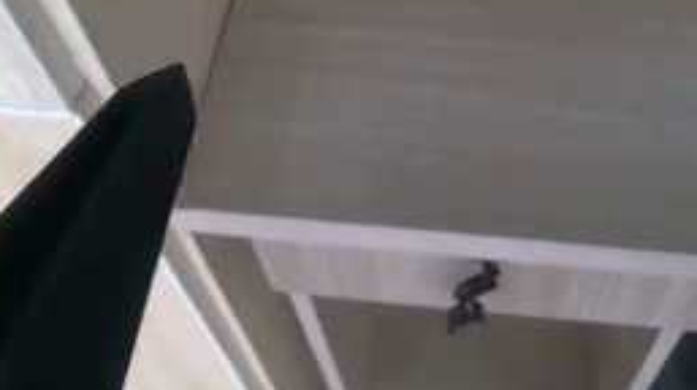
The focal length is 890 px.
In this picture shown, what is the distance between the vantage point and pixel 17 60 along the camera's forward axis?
38.0cm

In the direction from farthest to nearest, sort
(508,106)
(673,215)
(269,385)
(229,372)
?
1. (269,385)
2. (229,372)
3. (508,106)
4. (673,215)

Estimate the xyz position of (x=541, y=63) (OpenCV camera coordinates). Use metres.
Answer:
(0.116, -0.079, 0.537)

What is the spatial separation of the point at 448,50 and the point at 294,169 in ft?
0.399

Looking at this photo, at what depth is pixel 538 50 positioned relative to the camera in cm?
54.2

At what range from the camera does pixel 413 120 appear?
0.524 meters

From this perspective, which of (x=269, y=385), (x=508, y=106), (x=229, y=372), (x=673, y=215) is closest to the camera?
(x=673, y=215)

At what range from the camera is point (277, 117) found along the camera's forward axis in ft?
1.745

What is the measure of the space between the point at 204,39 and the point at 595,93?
0.232m

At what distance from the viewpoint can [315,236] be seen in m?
0.512

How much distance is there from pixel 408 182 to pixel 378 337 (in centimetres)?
61.3

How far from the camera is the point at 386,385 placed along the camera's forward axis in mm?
1067

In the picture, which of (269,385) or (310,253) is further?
(269,385)

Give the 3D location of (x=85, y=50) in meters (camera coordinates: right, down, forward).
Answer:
(-0.112, -0.062, 0.397)

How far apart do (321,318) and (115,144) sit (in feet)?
2.128

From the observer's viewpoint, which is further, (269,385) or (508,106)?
(269,385)

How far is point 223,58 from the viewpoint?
55.7 cm

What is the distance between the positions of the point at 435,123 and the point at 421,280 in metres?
0.109

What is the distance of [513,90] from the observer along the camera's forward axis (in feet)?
1.738

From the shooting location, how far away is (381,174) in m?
0.509

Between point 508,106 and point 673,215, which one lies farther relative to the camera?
point 508,106

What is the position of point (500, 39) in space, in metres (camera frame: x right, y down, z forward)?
(0.093, -0.095, 0.549)

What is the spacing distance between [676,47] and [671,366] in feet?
2.378
